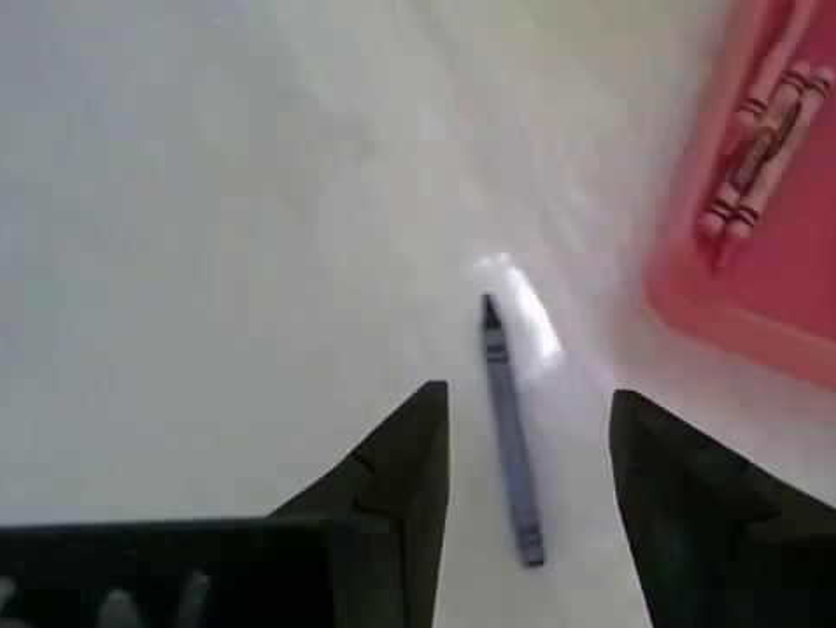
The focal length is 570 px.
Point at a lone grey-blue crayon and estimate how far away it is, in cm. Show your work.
Location: (510, 430)
Edges: (488, 293), (533, 566)
Span in pixels = √((533 - 488)² + (566 - 293)²) = 277 px
True span ≈ 10.8 cm
Distance from the camera = focal length · true span / span in pixels = 570 · 10.8 / 277 = 22.2 cm
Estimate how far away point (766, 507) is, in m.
0.062
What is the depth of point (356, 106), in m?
0.254
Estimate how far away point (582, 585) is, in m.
0.212
